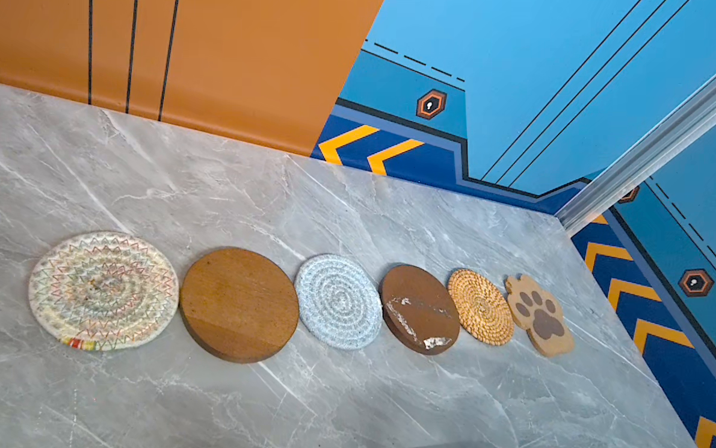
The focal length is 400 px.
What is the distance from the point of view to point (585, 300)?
2.284 ft

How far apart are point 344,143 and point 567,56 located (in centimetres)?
32.8

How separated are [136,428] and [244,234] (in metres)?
0.20

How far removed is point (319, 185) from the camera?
1.776ft

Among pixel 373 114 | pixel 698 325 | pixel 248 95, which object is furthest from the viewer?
pixel 698 325

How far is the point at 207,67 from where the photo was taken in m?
0.47

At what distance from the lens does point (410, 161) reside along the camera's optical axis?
0.66 meters

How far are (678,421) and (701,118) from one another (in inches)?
18.12

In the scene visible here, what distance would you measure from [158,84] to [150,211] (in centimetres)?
15.8

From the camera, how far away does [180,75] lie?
468 mm

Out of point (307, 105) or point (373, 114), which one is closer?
point (307, 105)

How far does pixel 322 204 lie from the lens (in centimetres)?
52.2

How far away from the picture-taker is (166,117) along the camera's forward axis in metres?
0.50

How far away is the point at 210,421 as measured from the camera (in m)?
0.30

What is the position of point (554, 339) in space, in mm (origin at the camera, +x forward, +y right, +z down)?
(572, 276, 154)

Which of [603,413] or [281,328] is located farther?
[603,413]

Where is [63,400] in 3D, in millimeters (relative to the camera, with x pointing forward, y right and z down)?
(265, -205, 115)

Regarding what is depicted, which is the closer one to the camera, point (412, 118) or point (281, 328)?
point (281, 328)

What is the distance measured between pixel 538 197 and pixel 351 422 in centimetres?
63.3

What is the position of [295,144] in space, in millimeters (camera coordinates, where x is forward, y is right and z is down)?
(579, -91, -103)

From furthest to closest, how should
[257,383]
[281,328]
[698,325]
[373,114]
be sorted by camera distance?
[698,325] > [373,114] > [281,328] > [257,383]

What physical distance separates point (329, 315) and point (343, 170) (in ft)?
0.78

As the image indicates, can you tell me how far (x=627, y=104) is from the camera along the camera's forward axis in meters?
0.69
